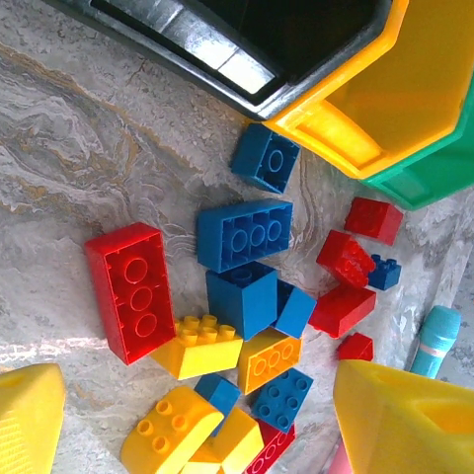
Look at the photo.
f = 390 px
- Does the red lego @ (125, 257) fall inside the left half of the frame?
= yes
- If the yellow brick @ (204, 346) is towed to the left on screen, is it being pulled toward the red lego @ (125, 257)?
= yes
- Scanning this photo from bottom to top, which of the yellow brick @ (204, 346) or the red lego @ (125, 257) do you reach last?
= the red lego
